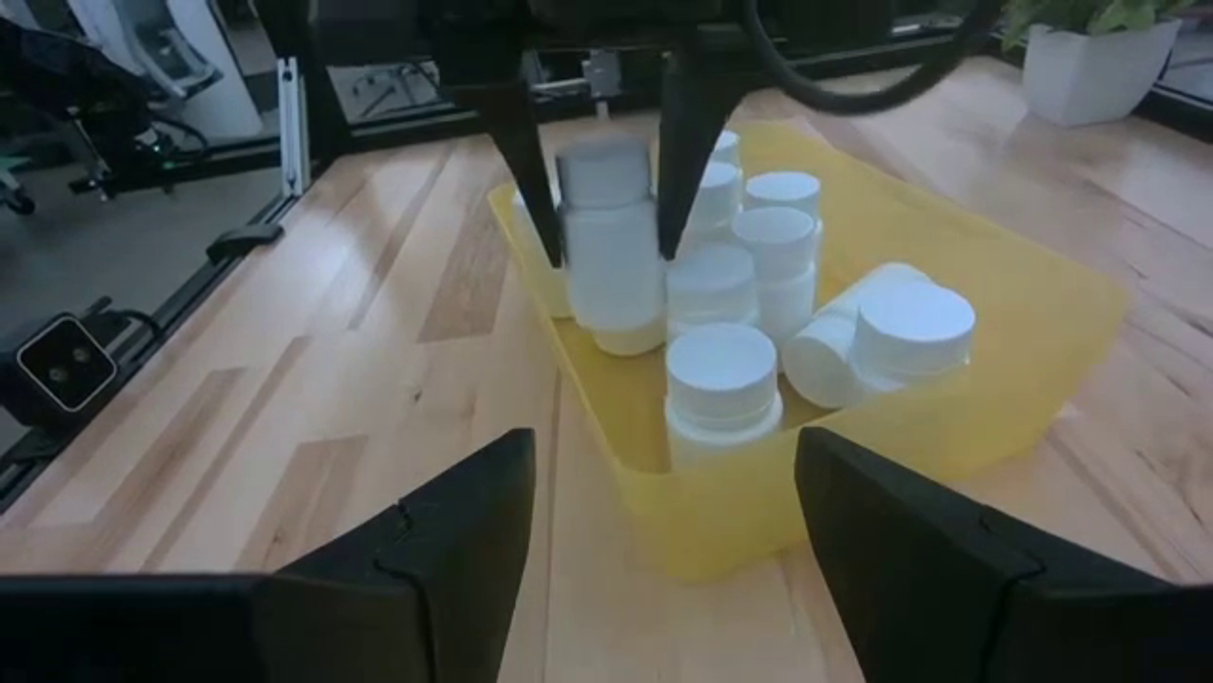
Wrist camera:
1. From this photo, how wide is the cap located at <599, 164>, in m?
0.033 m.
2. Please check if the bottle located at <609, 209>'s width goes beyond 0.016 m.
Yes.
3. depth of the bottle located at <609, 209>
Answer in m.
0.230 m.
